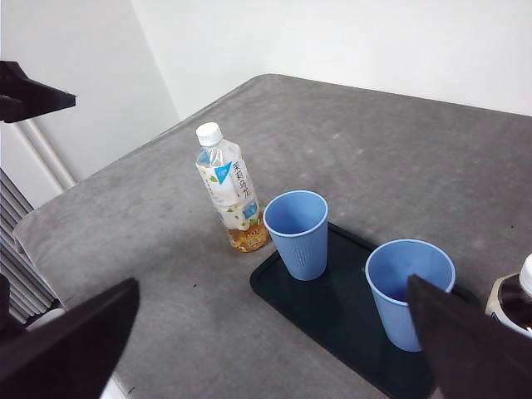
Query: Is the blue cup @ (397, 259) to the left or right of the white cap @ (209, 135) in the image?
[A] right
[B] left
Result: [A] right
Query: If the robot picked up the white cap @ (209, 135) and carried it over to the dark tray @ (331, 307), would it move up or down in the image?
[A] down
[B] up
Result: [A] down
Query: From the gripper's fingertips, is the bottle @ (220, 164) farther than 84 cm away in a straight line?
[A] No
[B] Yes
Result: [A] No
